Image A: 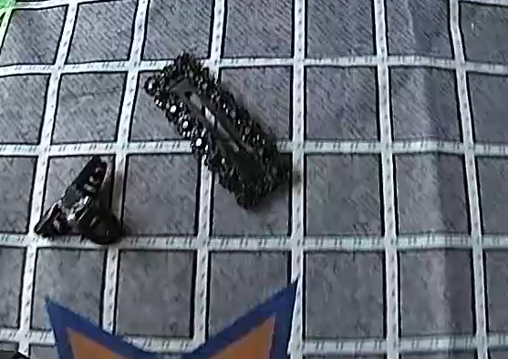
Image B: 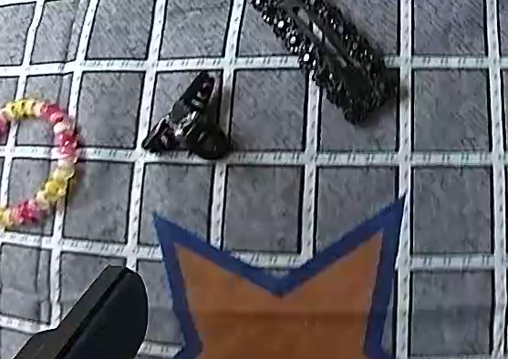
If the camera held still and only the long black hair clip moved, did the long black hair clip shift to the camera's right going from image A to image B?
Yes.
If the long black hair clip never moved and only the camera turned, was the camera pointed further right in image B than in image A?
No.
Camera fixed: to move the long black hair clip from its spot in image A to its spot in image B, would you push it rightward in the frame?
Yes.
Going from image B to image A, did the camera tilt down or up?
Up.
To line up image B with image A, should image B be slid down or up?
Down.
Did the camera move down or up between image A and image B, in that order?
Down.
